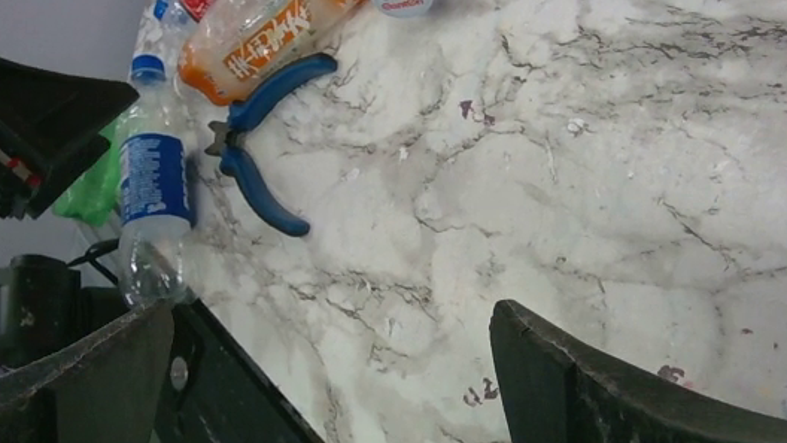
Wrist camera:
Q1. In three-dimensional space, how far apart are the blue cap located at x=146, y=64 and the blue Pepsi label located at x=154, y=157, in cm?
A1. 10.7 centimetres

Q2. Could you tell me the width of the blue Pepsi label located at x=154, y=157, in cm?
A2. The blue Pepsi label located at x=154, y=157: about 5.0 centimetres.

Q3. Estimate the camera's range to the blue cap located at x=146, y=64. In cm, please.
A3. Close to 53.6 centimetres.

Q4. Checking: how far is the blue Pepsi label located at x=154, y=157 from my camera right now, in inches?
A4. 19.2 inches.

